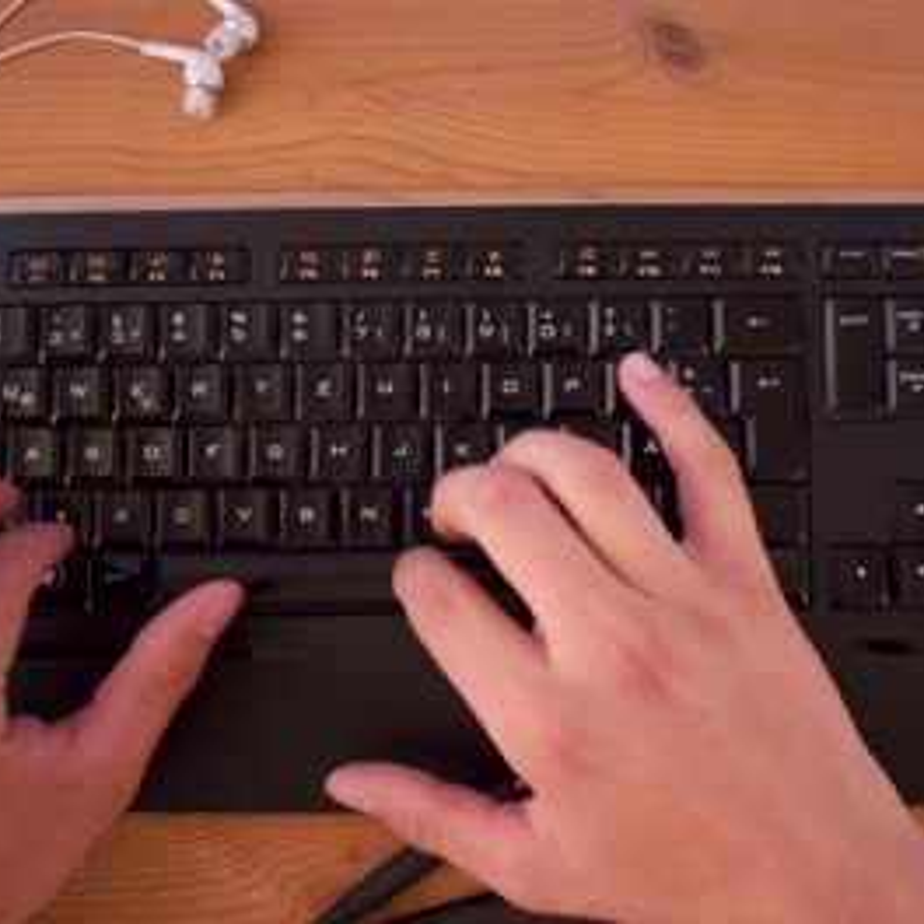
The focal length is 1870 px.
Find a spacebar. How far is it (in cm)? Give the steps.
Location: (288, 582)
Opposite edges: (159, 572), (390, 586)
Apparent size = sqrt((390 - 159)^2 + (586 - 572)^2) = 231 px
True size ≈ 7.4 cm
Distance = focal length * true size / apparent size = 1870 * 7.4 / 231 = 59.9 cm
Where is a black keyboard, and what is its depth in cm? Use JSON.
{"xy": [827, 351], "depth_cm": 61.2}
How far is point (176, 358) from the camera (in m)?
0.604
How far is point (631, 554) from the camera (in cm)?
56.0
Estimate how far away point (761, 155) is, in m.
0.650
